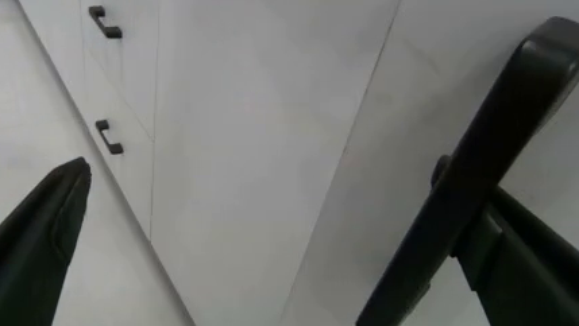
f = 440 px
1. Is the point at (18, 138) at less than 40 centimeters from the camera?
No
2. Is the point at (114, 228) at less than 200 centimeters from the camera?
Yes
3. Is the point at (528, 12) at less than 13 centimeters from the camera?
No
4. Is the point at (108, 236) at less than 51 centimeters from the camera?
No
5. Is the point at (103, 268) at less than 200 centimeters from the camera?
Yes
